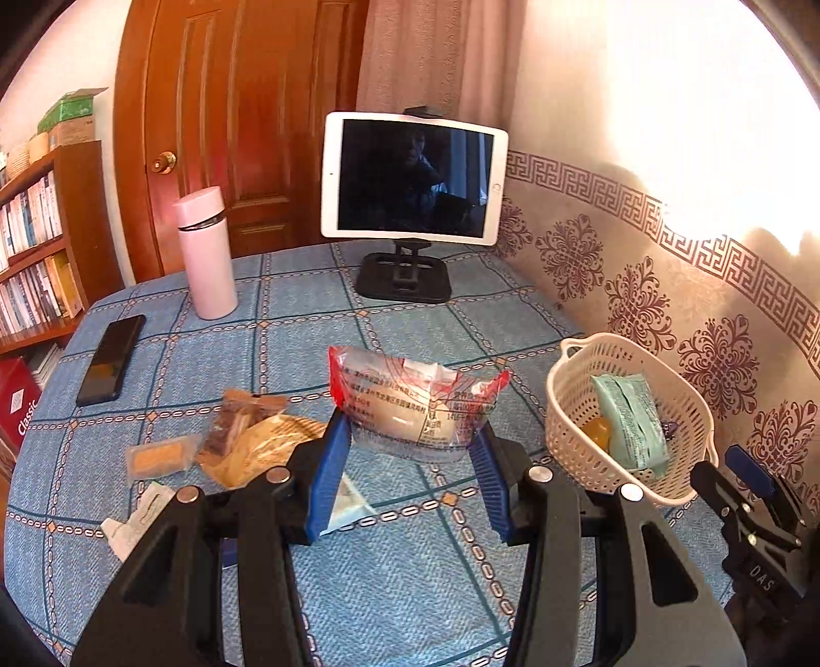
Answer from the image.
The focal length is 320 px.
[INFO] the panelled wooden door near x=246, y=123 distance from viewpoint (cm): 66.8
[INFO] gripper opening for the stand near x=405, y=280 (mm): 84
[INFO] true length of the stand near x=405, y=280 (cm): 13.9
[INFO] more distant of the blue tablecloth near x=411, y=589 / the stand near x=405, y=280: stand
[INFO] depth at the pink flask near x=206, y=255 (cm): 31.0
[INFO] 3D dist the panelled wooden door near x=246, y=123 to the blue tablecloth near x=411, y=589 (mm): 1038
